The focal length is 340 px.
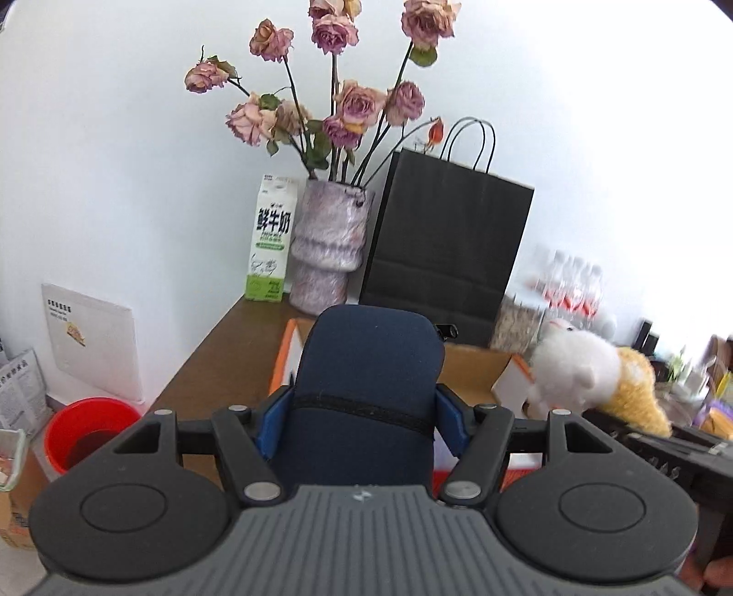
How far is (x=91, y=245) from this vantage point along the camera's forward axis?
683mm

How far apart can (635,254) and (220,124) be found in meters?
1.035

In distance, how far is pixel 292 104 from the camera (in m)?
0.495

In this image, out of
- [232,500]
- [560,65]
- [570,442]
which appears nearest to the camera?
[232,500]

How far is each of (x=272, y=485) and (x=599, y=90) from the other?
36.11 inches

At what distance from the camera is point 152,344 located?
78.1cm

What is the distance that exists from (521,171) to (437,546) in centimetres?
73.1

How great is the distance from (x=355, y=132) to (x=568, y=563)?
48.9cm

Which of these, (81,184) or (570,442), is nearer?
(570,442)

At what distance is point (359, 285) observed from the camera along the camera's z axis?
2.267 ft

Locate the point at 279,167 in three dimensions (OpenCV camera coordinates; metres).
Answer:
(-0.168, -0.279, 0.633)

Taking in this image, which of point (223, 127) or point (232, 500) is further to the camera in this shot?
point (223, 127)

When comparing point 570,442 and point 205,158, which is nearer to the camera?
point 570,442

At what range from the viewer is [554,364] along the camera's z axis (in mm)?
188

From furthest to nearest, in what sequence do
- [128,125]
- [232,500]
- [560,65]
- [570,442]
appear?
1. [128,125]
2. [560,65]
3. [570,442]
4. [232,500]

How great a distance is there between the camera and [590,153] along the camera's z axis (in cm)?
59.4

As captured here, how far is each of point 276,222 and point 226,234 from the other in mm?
173

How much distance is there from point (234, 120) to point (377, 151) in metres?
0.291

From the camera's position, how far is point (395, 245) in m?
0.578

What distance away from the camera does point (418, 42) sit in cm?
33.8

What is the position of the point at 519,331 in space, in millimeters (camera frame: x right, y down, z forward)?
(312, 49, 634)

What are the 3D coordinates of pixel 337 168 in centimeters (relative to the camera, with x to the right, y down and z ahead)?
(-4.2, -22.5, 52.5)

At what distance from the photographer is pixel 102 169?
613 millimetres
